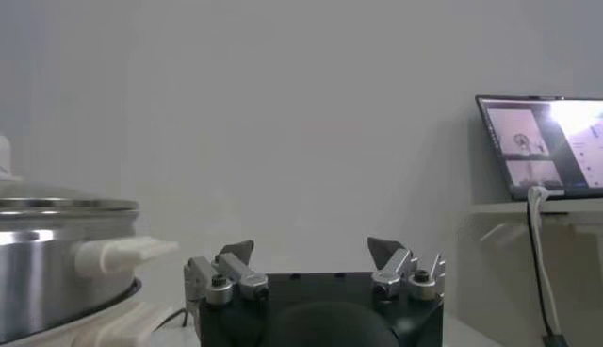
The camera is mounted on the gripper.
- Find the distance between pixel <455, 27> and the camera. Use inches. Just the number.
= 28.1
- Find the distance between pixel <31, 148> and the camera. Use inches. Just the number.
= 24.1
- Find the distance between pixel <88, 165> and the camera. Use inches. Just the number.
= 24.5
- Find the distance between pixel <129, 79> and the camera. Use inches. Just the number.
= 25.5
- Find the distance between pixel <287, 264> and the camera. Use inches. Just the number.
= 25.0
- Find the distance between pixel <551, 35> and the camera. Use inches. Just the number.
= 29.0
